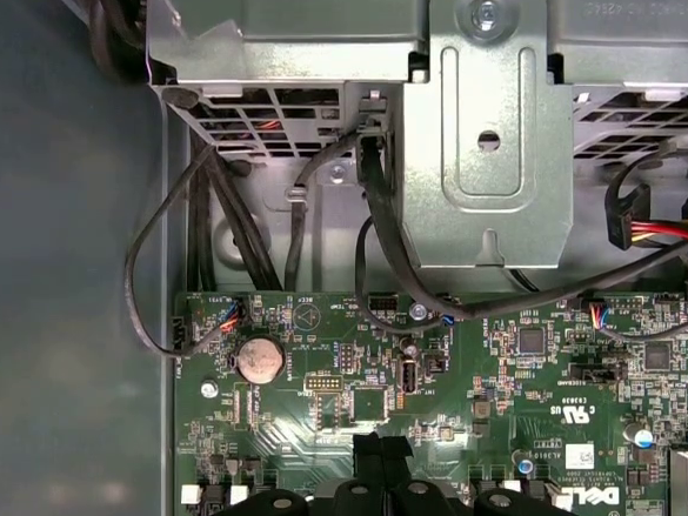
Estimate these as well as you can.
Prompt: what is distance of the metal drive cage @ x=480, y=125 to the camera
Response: About 13.1 cm.

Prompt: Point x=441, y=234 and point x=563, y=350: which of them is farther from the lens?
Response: Point x=563, y=350.

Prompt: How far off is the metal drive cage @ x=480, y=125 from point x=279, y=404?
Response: About 14.7 cm.

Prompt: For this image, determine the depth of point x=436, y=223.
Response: About 13.0 cm.

